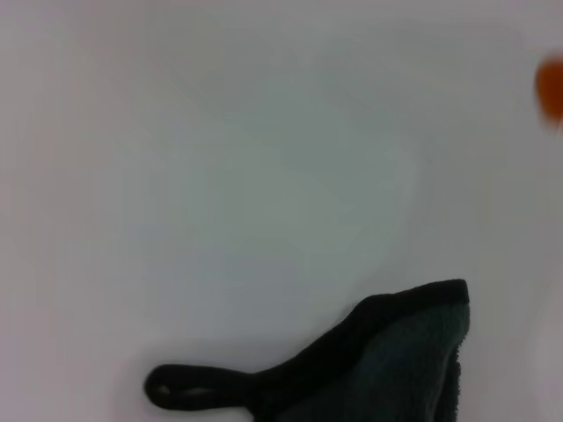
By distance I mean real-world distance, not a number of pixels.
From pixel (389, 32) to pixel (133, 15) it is 5.7in.
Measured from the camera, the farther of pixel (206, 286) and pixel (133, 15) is pixel (133, 15).
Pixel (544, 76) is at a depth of 10.8in.
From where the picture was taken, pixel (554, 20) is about 11.3in away.
